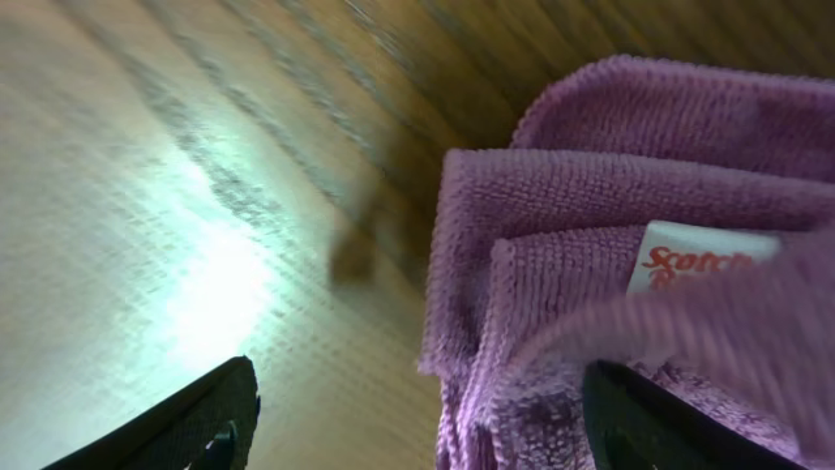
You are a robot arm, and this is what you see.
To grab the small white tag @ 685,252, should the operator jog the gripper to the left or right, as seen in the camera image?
right

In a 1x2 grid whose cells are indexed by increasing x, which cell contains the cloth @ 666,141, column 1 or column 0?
column 1

